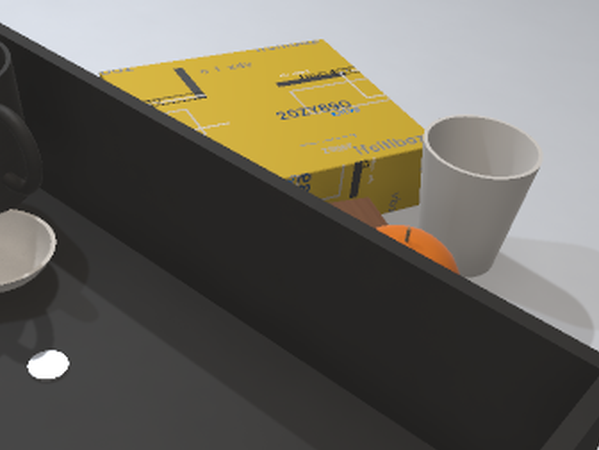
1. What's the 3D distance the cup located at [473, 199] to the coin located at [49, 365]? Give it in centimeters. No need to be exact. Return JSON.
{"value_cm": 30}
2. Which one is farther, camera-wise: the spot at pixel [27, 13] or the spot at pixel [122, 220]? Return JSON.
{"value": "spot at pixel [27, 13]"}
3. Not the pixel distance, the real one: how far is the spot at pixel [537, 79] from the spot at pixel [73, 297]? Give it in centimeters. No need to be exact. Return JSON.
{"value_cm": 56}
